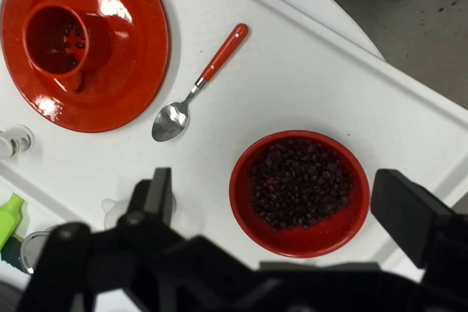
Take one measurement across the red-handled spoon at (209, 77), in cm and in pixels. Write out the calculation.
Physical size ~ 19.0 cm
Opposite edges: (154, 139), (249, 34)
Apparent size = sqrt((249 - 154)**2 + (139 - 34)**2) = 142 px
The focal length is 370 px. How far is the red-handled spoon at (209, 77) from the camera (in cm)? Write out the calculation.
Distance = focal length * physical size / apparent size = 370 * 19.0 / 142 = 49.5 cm
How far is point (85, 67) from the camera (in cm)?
47.2
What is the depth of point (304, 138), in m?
0.443
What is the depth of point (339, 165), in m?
0.454
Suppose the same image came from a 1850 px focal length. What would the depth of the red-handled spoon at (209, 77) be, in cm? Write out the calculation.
Distance = focal length * physical size / apparent size = 1850 * 19.0 / 142 = 247.5 cm
